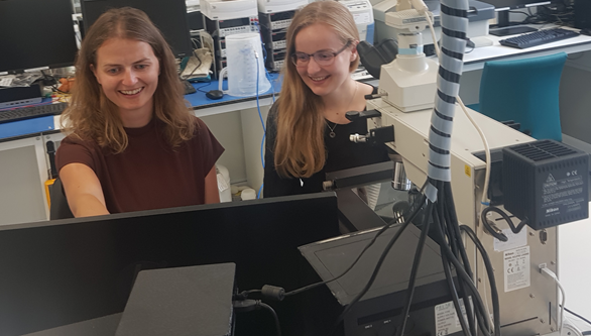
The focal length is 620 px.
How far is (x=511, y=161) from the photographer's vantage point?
0.85 metres

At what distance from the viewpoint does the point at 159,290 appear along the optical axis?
67 cm

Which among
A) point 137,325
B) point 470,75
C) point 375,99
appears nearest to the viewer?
point 137,325

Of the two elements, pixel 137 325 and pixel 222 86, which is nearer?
pixel 137 325

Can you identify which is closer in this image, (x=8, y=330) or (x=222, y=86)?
(x=8, y=330)

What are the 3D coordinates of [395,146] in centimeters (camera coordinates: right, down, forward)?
(18, -4, 111)

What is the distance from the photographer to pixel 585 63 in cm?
361

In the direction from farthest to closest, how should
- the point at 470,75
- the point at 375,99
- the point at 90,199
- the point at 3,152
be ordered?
the point at 470,75, the point at 3,152, the point at 90,199, the point at 375,99

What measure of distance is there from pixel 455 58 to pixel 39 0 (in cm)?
277

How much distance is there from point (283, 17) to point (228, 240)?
2.58 metres

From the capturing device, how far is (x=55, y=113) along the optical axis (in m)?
2.88

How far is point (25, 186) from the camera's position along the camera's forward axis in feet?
10.5

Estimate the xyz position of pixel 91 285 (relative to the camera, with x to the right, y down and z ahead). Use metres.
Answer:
(-0.27, 0.15, 0.80)

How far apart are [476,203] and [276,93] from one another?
2.18 metres

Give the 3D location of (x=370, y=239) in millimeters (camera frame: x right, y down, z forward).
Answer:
(105, 100, 884)

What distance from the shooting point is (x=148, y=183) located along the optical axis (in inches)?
70.0

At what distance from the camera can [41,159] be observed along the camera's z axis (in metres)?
2.70

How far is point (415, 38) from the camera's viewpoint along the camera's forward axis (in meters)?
1.12

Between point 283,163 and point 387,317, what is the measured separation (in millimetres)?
1043

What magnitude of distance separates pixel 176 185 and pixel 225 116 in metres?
1.85

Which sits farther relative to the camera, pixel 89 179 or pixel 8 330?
pixel 89 179

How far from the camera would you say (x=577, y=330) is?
3.52ft

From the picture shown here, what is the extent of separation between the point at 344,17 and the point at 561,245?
88 cm
